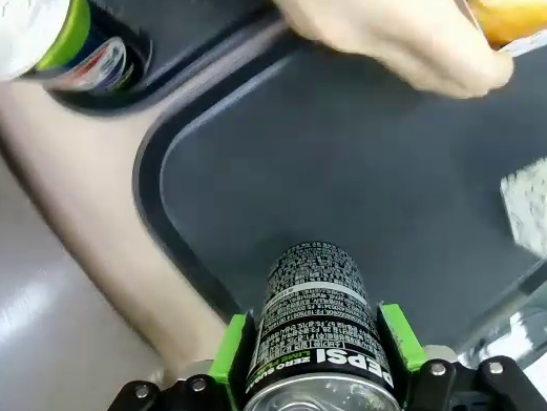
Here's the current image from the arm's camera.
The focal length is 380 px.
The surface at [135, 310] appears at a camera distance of 255 millimetres.
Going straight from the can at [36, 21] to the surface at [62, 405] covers 318 millimetres.
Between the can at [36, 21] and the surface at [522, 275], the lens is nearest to the can at [36, 21].
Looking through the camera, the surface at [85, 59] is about 135 millimetres away.
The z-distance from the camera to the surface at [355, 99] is 226 millimetres.
